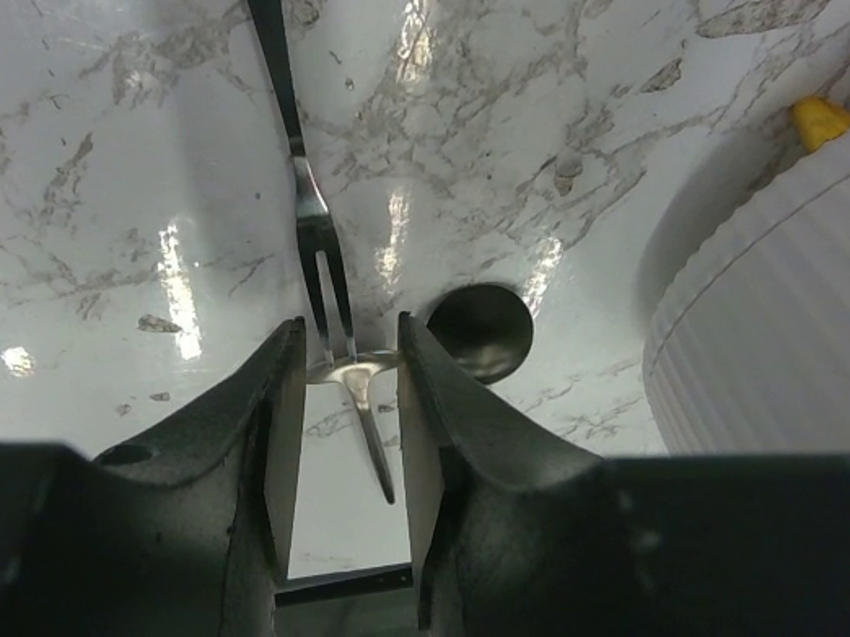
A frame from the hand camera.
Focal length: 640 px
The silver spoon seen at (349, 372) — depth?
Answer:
0.180 m
